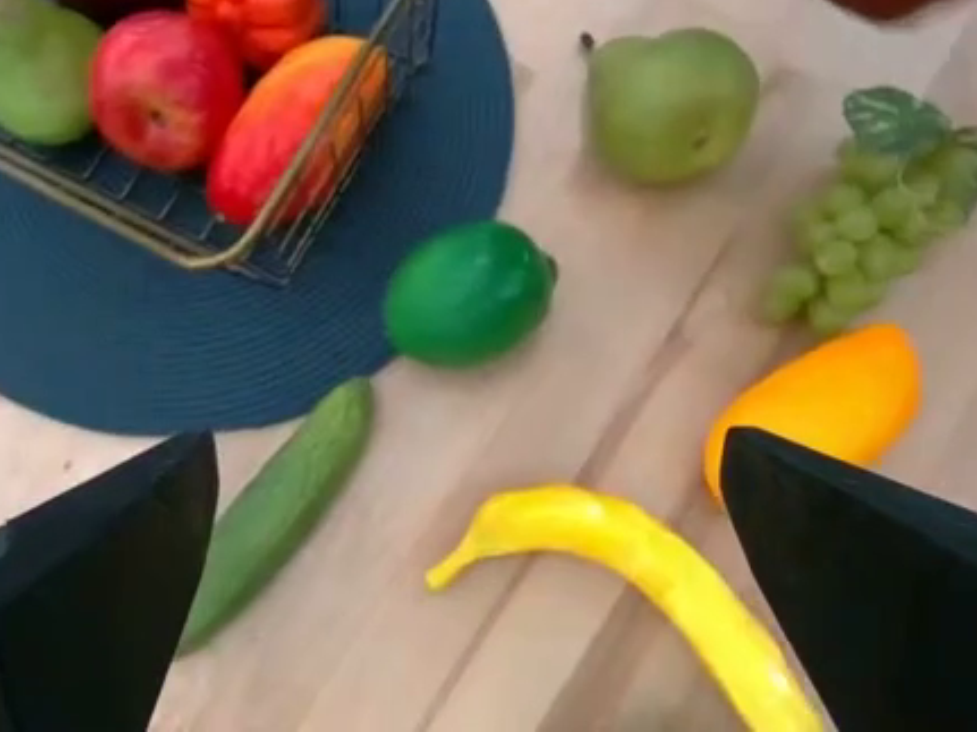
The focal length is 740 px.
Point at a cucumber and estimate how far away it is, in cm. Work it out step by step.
Pixel: (275, 511)
Endpoints: (243, 488), (303, 540)
Size in pixels = sqrt((303 - 243)^2 + (540 - 488)^2) = 79 px
Real size ≈ 3.8 cm
Distance = focal length * real size / size in pixels = 740 * 3.8 / 79 = 35.6 cm
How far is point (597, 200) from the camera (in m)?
0.40
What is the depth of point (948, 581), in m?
0.07
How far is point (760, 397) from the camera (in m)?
0.33
